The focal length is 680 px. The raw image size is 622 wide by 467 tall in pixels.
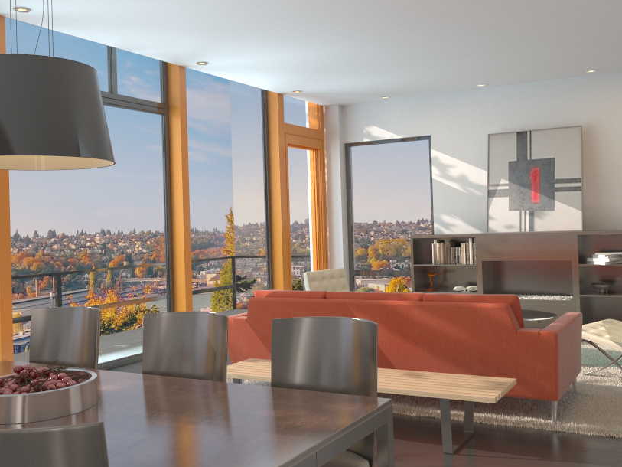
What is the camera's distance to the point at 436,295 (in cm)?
460

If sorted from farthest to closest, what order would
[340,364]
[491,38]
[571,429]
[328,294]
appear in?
[491,38]
[328,294]
[571,429]
[340,364]

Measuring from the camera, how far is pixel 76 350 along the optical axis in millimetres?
3497

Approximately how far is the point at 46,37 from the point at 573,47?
5.28m

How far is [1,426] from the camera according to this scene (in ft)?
7.61

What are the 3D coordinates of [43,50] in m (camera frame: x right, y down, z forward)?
(-2.42, -1.66, 6.23)

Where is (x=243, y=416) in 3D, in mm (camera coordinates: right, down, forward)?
(-225, 612, 2308)

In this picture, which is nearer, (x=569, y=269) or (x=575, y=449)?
(x=575, y=449)

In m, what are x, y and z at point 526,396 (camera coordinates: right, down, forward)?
(1.39, 1.04, 4.33)

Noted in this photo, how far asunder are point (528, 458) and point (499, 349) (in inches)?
30.0

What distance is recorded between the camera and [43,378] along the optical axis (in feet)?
8.29

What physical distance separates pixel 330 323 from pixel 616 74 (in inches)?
278

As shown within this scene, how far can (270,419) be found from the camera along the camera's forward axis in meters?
2.26

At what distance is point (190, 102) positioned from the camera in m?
7.93

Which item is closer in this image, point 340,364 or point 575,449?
point 340,364

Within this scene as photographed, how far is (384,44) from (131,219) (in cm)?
315

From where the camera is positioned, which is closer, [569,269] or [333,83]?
[569,269]

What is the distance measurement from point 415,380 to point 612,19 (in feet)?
13.2

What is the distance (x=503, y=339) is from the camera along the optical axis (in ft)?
14.2

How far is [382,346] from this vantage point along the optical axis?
4.78 metres

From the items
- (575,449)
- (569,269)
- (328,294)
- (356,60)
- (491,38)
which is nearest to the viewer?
(575,449)

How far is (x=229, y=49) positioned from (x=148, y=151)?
1.43 m

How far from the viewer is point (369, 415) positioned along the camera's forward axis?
229 cm
